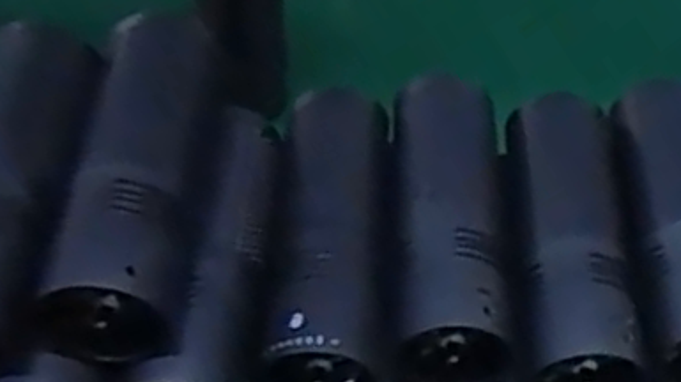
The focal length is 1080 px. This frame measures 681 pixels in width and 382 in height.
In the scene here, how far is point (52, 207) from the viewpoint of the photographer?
453 mm

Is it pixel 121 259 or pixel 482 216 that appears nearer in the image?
pixel 121 259

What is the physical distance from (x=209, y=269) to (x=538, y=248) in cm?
14.9

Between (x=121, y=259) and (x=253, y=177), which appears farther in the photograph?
(x=253, y=177)

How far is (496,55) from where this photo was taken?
3.026 feet

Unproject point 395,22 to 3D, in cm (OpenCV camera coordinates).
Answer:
(4.4, -13.2, 85.4)

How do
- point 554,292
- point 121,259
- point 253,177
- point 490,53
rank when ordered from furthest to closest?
point 490,53
point 253,177
point 554,292
point 121,259

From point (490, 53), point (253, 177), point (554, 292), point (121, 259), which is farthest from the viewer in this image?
point (490, 53)

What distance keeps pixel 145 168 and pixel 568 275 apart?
190 mm

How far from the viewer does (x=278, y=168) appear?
1.751 feet

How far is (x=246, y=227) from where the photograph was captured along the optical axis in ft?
1.654

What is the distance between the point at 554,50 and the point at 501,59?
0.051 meters

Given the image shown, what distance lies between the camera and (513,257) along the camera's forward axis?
0.491 m

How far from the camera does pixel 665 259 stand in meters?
0.495

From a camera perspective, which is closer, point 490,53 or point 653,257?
point 653,257

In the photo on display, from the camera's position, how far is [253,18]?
0.719 metres

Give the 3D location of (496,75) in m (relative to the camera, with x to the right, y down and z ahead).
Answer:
(0.135, -0.101, 0.935)

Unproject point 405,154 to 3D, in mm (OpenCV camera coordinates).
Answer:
(32, -18, 531)

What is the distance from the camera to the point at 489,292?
0.481 m

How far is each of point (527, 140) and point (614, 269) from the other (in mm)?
86

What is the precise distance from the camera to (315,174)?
531 millimetres

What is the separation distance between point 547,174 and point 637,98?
9.6 cm

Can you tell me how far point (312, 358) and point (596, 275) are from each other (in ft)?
0.437
